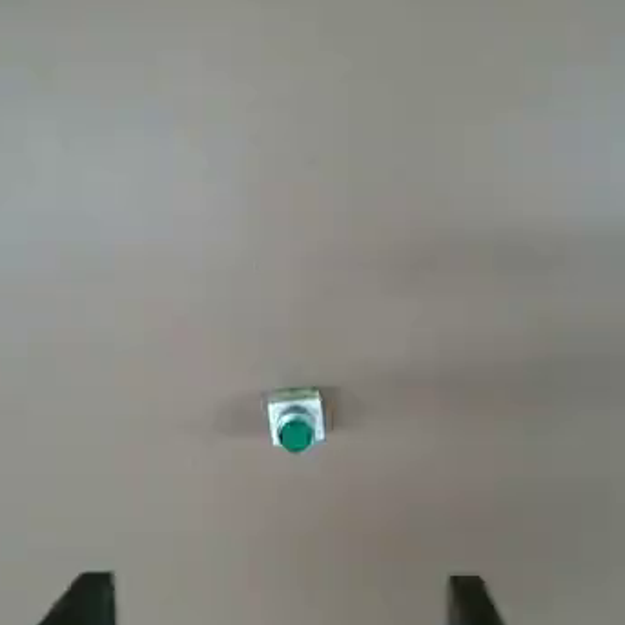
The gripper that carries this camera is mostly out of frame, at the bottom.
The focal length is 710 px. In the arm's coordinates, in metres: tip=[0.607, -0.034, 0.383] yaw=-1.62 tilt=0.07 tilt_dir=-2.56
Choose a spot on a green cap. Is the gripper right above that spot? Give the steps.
Green cap: at (296, 423)
Where the gripper would land: (299, 343)
Error right in the image ≈ -0.003 m
Error up in the image ≈ -0.047 m
Image right, in the arm's axes = (cos(yaw), sin(yaw)) = (cos(-1.62), sin(-1.62)) = (-0.049, -0.999)
Image up, in the arm's axes = (-sin(yaw), cos(yaw)) = (0.999, -0.049)
Move = error right × image right + error up × image up = -0.003 × (-0.049, -0.999) + (-0.047) × (0.999, -0.049) = (-0.047, 0.005) m
Target = tip + move = (0.607, -0.034) + (-0.047, 0.005) = (0.560, -0.029) m
Length of the move = √((-0.047)² + 0.005²) = 0.047 m
Lined up (within 0.02 m)? 0.047 ≥ 0.02, so no
